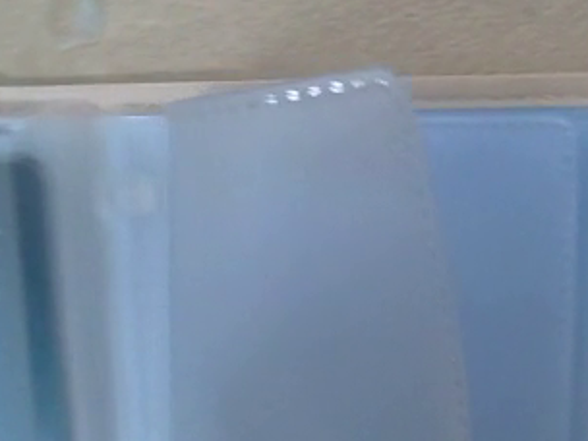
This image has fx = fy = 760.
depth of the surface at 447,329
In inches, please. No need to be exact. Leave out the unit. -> 4
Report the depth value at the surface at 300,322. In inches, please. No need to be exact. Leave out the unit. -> 4
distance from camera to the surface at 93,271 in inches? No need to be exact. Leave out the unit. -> 5
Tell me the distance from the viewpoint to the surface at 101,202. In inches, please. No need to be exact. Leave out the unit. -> 5
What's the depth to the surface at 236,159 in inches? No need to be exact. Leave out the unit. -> 4
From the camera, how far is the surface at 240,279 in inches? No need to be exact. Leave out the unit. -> 4
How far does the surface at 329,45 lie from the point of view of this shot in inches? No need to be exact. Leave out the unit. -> 4
